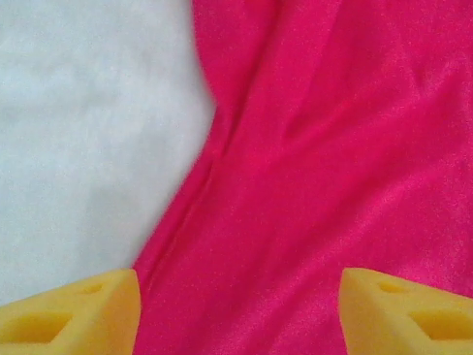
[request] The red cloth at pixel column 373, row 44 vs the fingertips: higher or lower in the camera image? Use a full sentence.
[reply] In the camera image, the red cloth at pixel column 373, row 44 appears higher than the fingertips.
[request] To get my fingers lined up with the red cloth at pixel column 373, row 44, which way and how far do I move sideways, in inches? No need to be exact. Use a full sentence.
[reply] To line the gripper up with the red cloth at pixel column 373, row 44, it needs to move 3 in to the right.
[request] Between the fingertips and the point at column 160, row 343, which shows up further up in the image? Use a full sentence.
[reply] The fingertips are further up in the image.
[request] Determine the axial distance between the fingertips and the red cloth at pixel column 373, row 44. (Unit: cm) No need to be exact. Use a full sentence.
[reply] Moving straight along its axis, the tool tip reaches the level of the red cloth at pixel column 373, row 44 after 17 cm.
